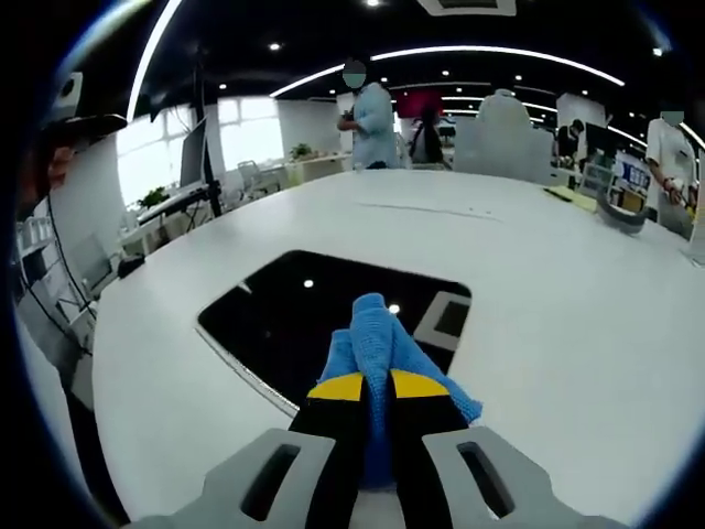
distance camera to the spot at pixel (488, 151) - 82.4cm
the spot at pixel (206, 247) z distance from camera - 38.4cm
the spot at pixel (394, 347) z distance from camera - 12.4cm
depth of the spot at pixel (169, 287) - 26.0cm
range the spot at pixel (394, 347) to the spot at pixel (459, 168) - 101.0cm
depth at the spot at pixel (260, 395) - 12.3cm
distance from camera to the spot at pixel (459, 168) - 90.6cm
